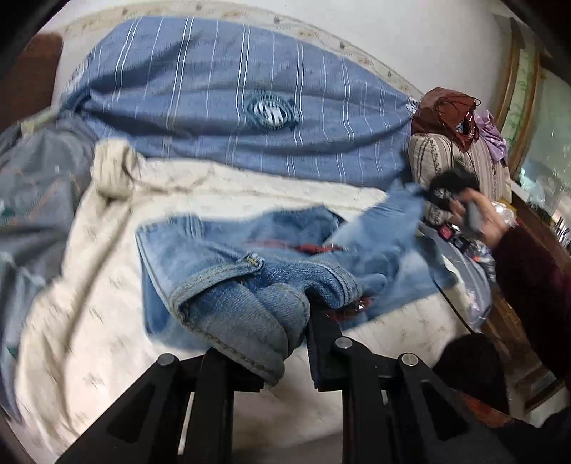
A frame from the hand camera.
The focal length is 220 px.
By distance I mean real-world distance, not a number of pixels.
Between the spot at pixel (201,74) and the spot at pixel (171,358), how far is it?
It's about 59.4 centimetres.
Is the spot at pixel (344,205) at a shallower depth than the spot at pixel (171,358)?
No
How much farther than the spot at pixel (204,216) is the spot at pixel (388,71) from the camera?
36.1 centimetres more distance.
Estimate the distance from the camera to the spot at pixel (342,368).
Maybe 6.8 centimetres.
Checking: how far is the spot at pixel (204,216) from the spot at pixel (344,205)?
It's about 34.7 centimetres.
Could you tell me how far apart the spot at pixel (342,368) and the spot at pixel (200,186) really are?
~45.3 centimetres
